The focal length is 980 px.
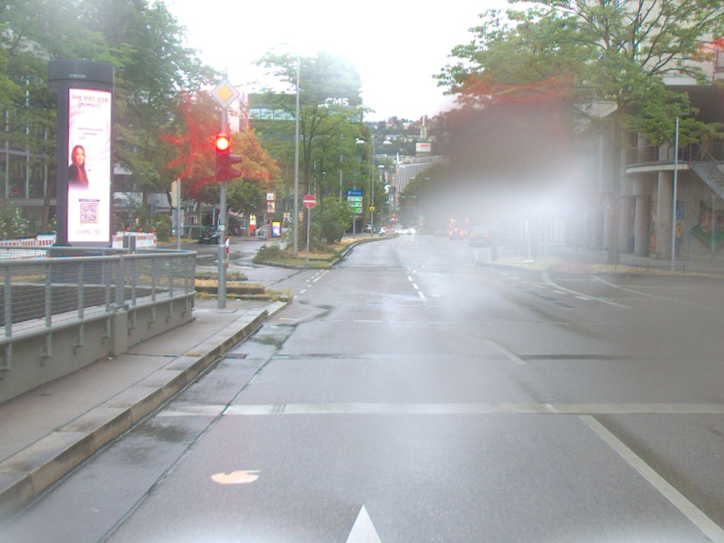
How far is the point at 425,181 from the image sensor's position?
156 feet

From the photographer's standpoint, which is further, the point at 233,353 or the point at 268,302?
the point at 268,302

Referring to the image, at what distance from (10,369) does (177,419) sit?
141cm

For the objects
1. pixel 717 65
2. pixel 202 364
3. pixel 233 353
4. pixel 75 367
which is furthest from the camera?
pixel 717 65

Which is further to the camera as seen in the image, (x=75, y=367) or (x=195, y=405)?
(x=75, y=367)

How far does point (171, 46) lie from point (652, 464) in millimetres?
73302

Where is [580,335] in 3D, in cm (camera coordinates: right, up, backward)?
(349, -98, -1556)

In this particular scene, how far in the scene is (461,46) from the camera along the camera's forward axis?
51240mm

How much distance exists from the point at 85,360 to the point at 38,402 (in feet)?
7.11

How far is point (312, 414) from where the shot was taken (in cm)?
877

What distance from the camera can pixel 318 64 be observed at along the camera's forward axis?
53.2 meters

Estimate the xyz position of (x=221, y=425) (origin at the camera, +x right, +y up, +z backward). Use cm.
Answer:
(-114, -120, -814)

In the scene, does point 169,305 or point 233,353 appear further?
point 169,305

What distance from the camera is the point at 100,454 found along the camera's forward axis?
7.39 metres

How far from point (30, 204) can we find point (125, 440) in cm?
6140

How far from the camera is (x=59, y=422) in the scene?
24.9 feet

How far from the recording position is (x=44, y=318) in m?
9.13

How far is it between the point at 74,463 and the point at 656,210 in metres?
53.4

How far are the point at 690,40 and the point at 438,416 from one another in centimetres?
3334

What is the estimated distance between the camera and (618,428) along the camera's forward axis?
7.91m

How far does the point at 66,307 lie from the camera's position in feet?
31.7

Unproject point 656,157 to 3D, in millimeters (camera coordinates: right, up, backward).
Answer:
(15733, 5796, -51812)

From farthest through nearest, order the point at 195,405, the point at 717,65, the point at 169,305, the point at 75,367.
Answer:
the point at 717,65 > the point at 169,305 > the point at 75,367 > the point at 195,405
